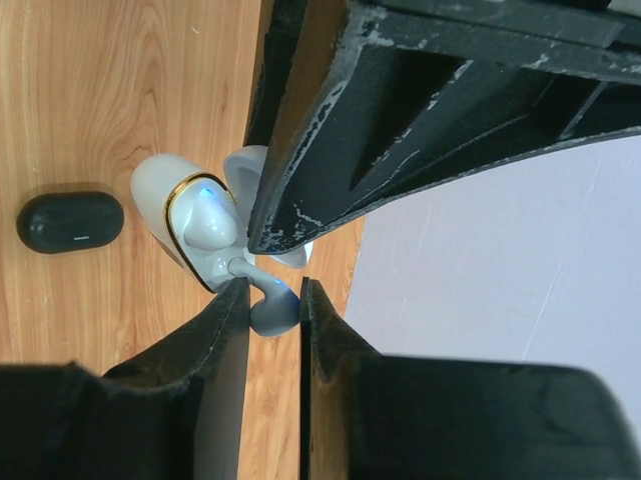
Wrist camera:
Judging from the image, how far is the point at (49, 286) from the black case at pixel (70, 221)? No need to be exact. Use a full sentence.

The point at (49, 286) and the black case at pixel (70, 221) are 60 mm apart.

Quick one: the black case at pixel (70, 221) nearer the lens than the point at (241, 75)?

Yes

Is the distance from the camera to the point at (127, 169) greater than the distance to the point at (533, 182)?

No

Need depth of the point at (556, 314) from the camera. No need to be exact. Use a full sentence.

The depth of the point at (556, 314) is 468 mm.

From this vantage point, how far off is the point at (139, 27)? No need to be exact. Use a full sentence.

From the lens, the point at (139, 27) is about 276 mm away.

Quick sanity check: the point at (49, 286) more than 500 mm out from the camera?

No

